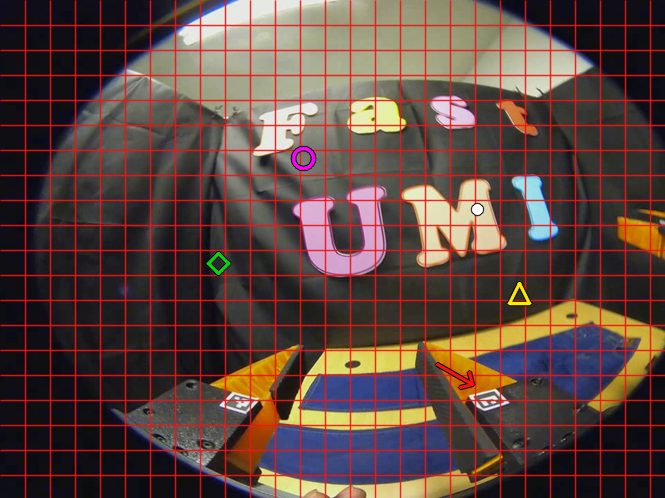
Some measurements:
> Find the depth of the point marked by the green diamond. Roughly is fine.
0.66 m
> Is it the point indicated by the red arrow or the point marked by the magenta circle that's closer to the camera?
the point indicated by the red arrow
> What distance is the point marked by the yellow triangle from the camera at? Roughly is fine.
0.49 m
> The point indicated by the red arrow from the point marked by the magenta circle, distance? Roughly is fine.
0.67 m
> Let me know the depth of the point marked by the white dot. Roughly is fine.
0.50 m
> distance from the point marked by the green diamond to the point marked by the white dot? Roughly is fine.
0.80 m
